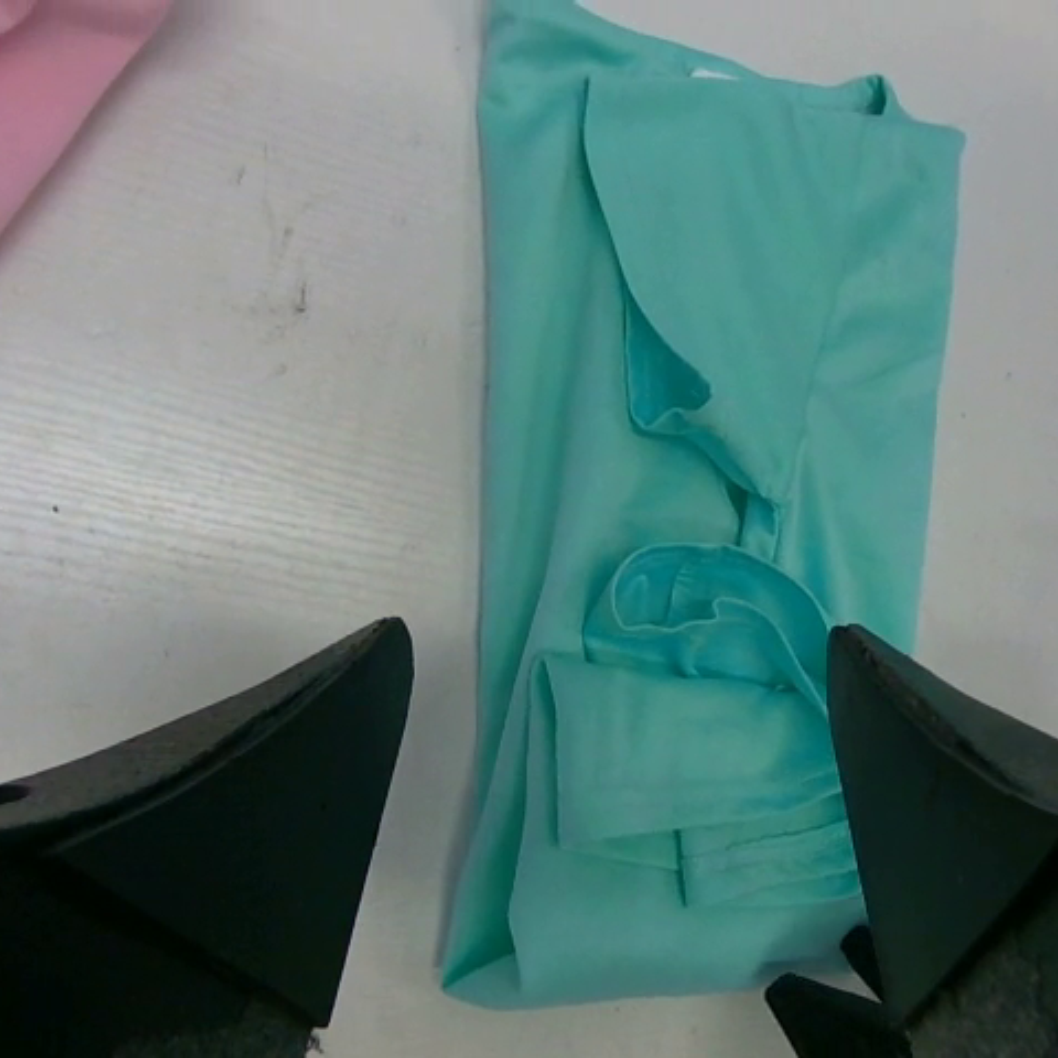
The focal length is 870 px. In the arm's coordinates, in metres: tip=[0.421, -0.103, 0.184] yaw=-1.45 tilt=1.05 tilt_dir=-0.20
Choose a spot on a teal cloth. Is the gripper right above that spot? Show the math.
Teal cloth: at (721, 241)
Going straight down, the gripper lands at: (409, 623)
Offset right in the image ≈ 0.106 m
Offset up in the image ≈ 0.145 m
Image right, in the arm's axes = (cos(yaw), sin(yaw)) = (cos(-1.45), sin(-1.45)) = (0.121, -0.993)
Image up, in the arm's axes = (-sin(yaw), cos(yaw)) = (0.993, 0.121)
Move = offset right × image right + offset up × image up = 0.106 × (0.121, -0.993) + 0.145 × (0.993, 0.121) = (0.157, -0.088) m
Target = tip + move = (0.421, -0.103) + (0.157, -0.088) = (0.578, -0.191) m
Length of the move = √(0.157² + (-0.088)²) = 0.180 m
Lined up (within 0.02 m)? 0.180 ≥ 0.02, so no
